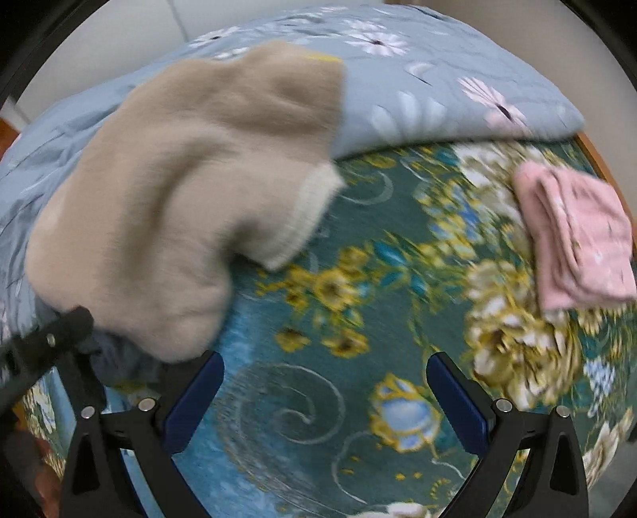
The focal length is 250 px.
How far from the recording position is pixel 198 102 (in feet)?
0.588

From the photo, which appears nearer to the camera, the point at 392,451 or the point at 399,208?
the point at 392,451

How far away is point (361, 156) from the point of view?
0.931 ft

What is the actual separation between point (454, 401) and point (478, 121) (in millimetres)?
339

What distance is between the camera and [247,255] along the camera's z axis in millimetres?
234

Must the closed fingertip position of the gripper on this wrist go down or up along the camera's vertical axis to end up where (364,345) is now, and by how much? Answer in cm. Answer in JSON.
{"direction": "down", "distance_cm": 3.1}

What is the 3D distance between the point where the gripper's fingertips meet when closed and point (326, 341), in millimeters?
109

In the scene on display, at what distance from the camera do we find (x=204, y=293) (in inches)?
7.95

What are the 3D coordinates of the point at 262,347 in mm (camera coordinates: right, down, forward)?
(-59, 74, 242)

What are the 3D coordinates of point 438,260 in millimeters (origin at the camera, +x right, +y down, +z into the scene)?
(127, -17, 238)

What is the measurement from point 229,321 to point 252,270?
63 millimetres

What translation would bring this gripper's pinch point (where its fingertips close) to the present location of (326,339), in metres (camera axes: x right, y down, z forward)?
(0.006, 0.026, 0.106)

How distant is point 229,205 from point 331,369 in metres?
0.179

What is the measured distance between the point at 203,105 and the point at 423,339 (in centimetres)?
32.5

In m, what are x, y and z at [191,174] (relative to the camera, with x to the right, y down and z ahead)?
(-0.117, -0.092, 0.187)

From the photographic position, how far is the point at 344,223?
26.4 cm

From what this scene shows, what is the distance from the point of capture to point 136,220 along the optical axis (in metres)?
0.160

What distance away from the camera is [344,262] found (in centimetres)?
25.3

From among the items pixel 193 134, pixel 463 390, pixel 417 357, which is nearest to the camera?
pixel 463 390

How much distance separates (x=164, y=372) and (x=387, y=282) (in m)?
0.259

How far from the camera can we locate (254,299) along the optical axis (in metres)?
0.257

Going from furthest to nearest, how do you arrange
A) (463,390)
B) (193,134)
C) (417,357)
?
1. (417,357)
2. (193,134)
3. (463,390)

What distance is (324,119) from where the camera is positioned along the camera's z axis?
0.745ft

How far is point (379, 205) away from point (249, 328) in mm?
197

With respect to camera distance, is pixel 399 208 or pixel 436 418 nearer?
pixel 436 418

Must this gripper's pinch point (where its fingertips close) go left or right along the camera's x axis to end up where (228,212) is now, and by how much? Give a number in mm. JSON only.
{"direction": "left", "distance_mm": 78}

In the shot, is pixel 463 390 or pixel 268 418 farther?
pixel 268 418
